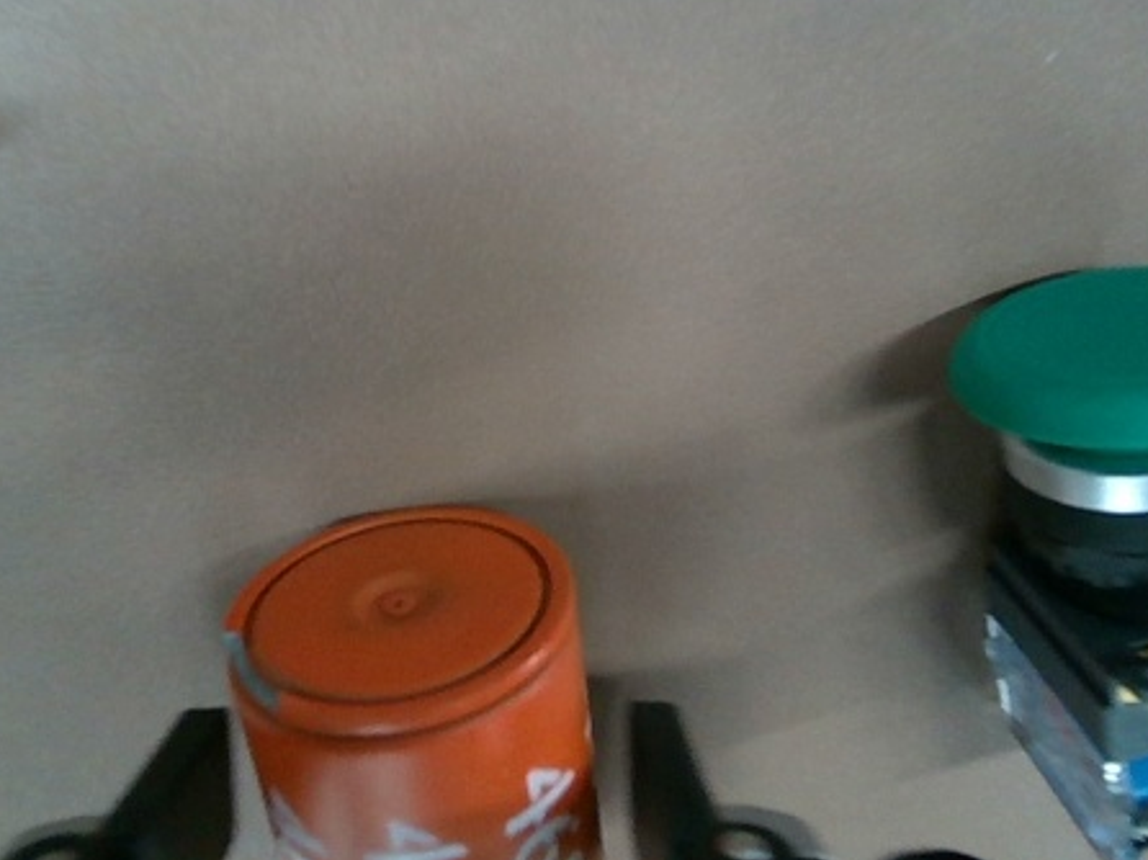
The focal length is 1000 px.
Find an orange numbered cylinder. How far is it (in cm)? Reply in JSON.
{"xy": [402, 647], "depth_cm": 12.1}
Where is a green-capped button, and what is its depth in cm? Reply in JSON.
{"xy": [1108, 361], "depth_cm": 11.8}
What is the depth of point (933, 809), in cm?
17.4
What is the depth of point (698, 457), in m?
0.145
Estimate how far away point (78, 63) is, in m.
0.121
